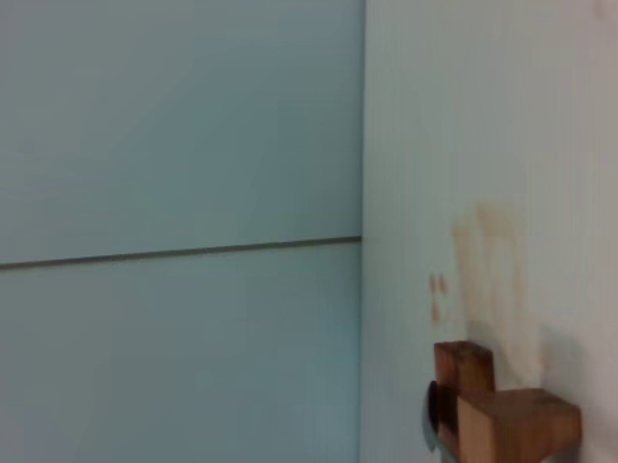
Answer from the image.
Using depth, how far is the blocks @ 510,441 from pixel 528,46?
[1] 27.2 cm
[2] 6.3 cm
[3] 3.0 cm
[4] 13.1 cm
[4]
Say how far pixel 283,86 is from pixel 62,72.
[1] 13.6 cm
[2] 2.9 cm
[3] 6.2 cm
[1]
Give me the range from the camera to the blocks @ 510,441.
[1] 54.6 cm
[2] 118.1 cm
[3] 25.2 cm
[3]
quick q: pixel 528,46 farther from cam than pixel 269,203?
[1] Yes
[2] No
[2]
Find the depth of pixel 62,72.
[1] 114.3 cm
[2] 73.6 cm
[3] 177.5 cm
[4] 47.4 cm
[4]
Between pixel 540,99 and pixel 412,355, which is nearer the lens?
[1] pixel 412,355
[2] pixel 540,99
[2]
